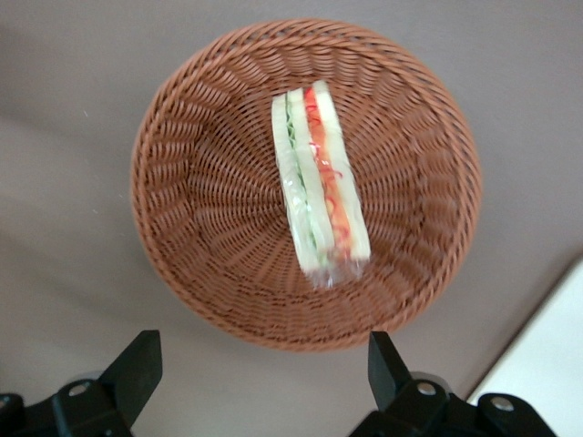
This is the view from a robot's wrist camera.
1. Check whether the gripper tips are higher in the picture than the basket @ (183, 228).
No.
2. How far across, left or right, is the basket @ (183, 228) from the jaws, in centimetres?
Just about 9.5 centimetres left.
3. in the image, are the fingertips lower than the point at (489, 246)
Yes.
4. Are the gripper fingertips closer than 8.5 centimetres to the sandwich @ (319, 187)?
No
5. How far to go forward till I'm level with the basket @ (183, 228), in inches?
7.4 inches or so.
